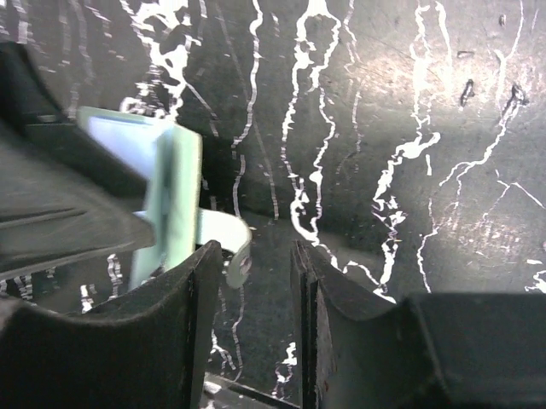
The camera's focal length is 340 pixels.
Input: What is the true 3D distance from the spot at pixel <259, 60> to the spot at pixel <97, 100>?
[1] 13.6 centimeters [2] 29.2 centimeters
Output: 1
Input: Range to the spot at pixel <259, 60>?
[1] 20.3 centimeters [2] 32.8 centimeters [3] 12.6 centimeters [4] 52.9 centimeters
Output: 1
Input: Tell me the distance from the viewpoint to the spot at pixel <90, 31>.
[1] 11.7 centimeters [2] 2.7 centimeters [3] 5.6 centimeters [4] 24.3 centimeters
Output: 4
